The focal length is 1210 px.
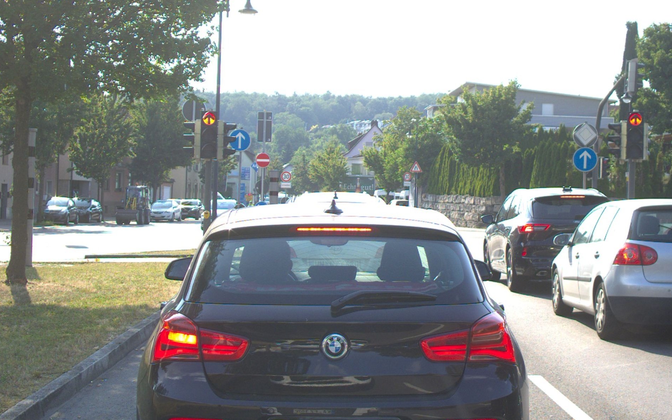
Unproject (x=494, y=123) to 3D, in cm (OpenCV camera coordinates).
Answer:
(803, -436, 6124)

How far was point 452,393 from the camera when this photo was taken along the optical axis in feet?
16.1

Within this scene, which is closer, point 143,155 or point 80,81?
point 80,81

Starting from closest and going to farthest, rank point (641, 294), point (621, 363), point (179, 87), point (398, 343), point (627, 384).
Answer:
1. point (398, 343)
2. point (627, 384)
3. point (621, 363)
4. point (641, 294)
5. point (179, 87)

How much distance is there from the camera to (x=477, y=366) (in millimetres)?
4974

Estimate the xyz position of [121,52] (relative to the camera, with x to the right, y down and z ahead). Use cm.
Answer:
(-330, -240, 1863)

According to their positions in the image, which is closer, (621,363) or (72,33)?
(621,363)

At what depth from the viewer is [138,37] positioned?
15984 millimetres

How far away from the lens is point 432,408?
5028mm

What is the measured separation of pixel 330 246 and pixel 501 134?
2237 inches

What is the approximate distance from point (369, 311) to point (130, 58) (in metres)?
11.9

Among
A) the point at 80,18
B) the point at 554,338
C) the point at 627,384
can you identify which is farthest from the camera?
the point at 80,18

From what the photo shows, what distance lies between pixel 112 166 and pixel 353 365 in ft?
241

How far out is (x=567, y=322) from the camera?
14443 mm

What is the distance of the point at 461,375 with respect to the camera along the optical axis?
4.91 metres

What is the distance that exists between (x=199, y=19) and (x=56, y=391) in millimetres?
10009

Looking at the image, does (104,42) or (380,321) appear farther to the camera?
(104,42)

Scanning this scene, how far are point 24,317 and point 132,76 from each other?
4.80 meters

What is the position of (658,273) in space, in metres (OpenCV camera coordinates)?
(3.19, 0.62, 11.99)

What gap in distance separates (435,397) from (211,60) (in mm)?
12666

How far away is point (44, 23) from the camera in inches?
587

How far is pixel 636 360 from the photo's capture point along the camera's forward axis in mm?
11219

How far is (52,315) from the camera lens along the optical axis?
1365cm
